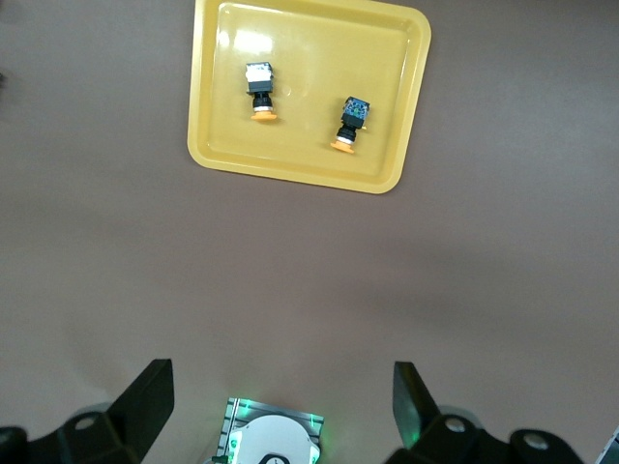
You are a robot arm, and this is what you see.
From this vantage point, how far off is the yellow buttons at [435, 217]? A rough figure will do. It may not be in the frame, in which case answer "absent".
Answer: absent
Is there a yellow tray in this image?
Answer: yes
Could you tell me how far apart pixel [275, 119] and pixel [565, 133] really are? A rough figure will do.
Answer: 458 millimetres
